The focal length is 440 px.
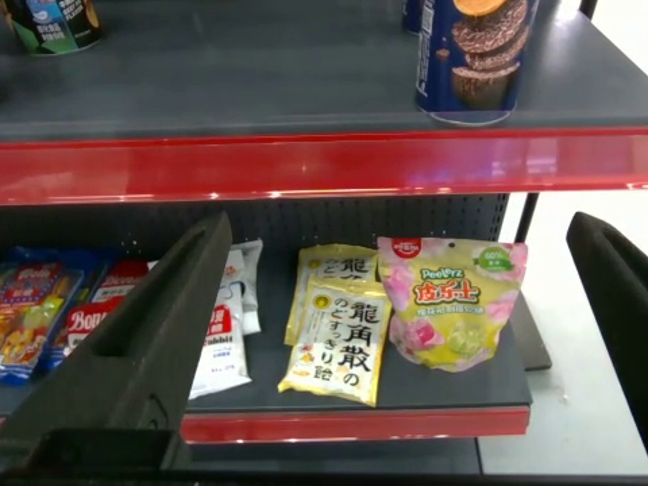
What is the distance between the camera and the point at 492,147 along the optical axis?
0.887ft

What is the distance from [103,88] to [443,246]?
0.368m

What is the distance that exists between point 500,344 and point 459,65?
51.6cm

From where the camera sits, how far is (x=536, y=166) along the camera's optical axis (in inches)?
10.81

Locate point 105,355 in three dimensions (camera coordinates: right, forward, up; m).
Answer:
(-0.039, 0.084, -0.020)

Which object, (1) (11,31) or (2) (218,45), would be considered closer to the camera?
(2) (218,45)

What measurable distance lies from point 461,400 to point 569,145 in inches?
16.81

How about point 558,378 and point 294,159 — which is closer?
point 294,159

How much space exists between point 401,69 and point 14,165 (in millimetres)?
266

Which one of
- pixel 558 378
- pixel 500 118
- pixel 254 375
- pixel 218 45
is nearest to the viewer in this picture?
pixel 500 118

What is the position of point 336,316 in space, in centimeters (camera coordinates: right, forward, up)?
(2.2, 66.9, -11.1)

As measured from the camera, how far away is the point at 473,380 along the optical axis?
24.06 inches

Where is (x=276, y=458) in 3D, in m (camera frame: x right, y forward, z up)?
(-0.092, 0.905, -0.432)

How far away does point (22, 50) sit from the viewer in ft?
1.392

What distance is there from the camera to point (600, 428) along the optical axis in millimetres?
1053

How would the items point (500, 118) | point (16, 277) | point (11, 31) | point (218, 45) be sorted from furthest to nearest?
1. point (16, 277)
2. point (11, 31)
3. point (218, 45)
4. point (500, 118)

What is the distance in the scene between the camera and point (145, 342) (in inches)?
3.38

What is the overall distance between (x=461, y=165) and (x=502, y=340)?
46.5 cm

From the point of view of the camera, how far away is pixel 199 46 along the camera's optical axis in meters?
0.403

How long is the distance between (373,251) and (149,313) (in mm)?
690

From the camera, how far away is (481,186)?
280mm

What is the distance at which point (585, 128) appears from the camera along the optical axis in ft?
0.868

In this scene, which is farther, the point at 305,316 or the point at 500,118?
the point at 305,316
